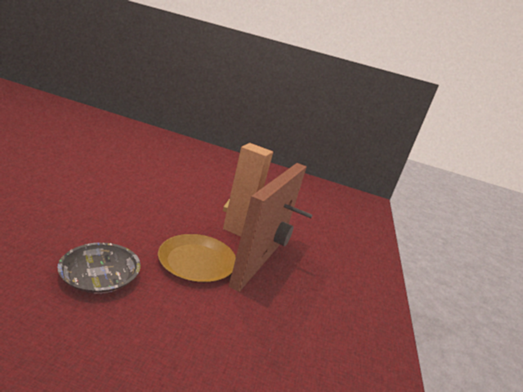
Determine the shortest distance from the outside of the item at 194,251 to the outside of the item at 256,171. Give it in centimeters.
6.3
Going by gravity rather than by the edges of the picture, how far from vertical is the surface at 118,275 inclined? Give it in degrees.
90
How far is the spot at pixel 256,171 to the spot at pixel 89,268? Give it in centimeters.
32.5
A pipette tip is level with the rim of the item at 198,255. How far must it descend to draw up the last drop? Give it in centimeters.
1.1
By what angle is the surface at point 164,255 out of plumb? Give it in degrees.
57
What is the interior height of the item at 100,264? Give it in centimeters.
1.6
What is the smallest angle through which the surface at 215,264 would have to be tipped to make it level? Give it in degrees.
0
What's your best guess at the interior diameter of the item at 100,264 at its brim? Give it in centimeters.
10.4
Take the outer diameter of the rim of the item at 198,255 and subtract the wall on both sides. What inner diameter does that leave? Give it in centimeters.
13.3
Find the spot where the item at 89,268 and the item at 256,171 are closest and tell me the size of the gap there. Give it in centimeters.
21.1
